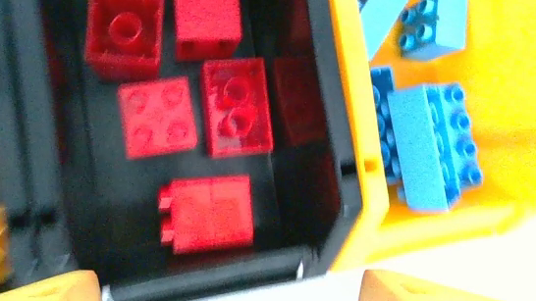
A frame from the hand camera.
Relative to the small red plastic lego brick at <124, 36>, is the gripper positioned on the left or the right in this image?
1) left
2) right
2
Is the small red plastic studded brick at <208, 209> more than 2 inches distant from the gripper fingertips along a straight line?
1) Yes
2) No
1
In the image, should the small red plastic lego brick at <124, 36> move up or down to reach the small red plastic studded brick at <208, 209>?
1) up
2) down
2
